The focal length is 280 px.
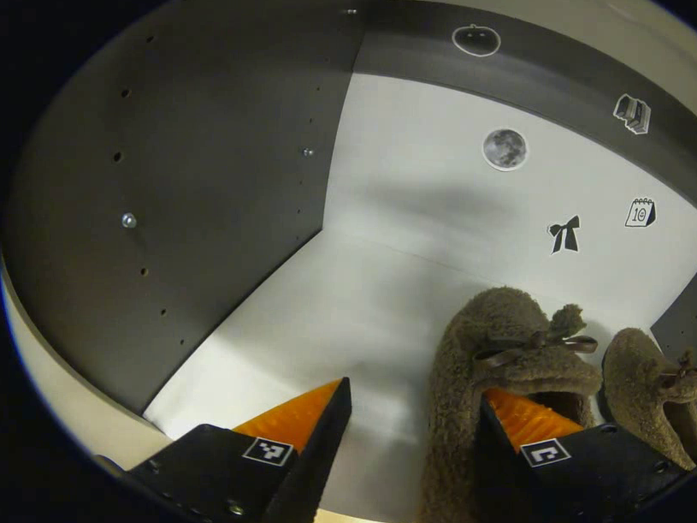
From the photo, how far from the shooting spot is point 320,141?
0.223 meters

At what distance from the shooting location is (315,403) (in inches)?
4.44

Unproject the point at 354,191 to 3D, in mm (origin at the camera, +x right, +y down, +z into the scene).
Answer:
(4, -80, 269)

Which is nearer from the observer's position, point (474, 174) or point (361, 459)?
point (361, 459)

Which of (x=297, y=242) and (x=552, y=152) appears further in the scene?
(x=297, y=242)

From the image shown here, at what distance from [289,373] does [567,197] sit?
0.276m

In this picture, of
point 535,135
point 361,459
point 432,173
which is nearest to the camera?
point 361,459

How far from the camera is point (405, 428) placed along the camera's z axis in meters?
0.128

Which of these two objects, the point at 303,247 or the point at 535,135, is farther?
the point at 303,247

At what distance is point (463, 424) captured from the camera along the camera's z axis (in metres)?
0.091

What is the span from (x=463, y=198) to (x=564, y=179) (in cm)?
9.8

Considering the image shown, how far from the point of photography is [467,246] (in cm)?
25.8

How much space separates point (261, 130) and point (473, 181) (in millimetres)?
180

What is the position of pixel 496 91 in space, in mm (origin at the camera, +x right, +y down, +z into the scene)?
(106, -158, 154)

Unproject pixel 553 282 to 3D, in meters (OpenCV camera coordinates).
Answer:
(0.225, 0.027, 0.240)

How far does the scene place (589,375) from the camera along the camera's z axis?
78 millimetres

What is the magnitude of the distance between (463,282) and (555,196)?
0.137 metres

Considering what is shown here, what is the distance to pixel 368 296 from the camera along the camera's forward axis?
22.6cm

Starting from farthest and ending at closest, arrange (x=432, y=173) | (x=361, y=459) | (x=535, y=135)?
(x=432, y=173) → (x=535, y=135) → (x=361, y=459)

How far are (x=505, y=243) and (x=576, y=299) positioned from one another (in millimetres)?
135

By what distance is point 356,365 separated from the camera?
0.166 m

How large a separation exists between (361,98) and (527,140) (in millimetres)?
150

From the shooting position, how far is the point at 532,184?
19.2 centimetres
